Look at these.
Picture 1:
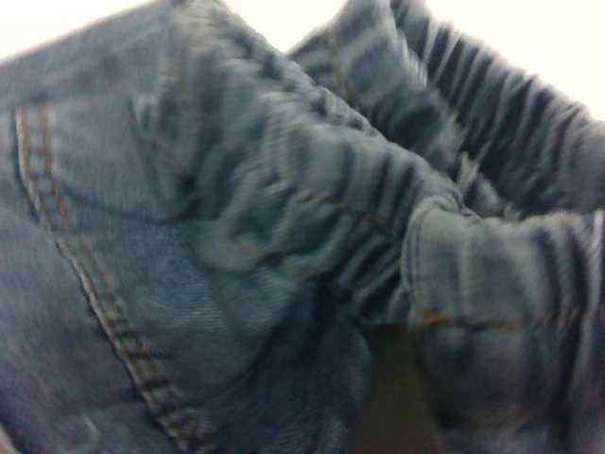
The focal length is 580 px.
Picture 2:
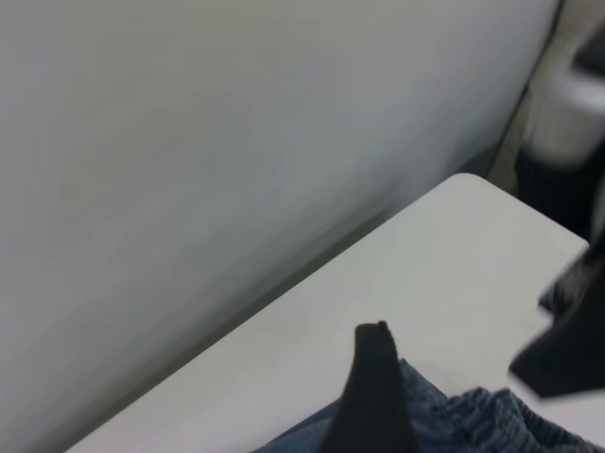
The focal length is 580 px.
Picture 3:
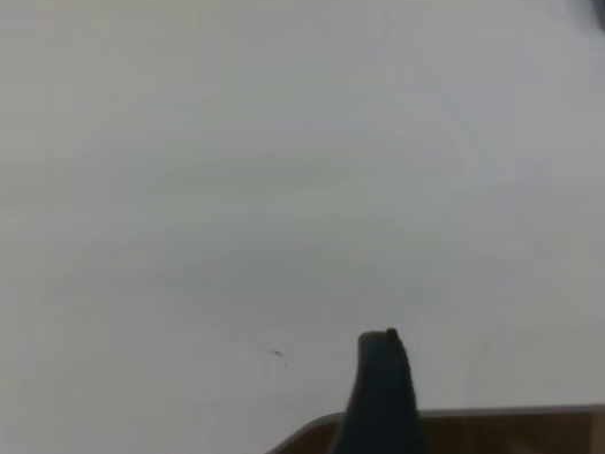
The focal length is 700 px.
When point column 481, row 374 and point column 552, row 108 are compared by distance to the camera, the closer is point column 481, row 374.
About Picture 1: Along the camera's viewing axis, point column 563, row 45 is 441 mm out.
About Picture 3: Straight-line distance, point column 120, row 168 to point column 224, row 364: 139 mm.
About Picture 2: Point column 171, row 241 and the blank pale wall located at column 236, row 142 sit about 107 mm from each other.
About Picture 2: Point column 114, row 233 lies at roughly 449 mm from the camera.
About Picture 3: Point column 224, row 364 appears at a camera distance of 368 mm.
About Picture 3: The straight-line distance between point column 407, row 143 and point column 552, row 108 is 101 mm.
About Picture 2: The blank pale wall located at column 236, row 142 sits 478 mm from the camera.
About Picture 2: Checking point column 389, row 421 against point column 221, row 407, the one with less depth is point column 389, row 421.
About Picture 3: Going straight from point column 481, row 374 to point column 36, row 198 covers 269 mm.
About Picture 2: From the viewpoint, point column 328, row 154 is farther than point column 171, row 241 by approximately 85 mm.
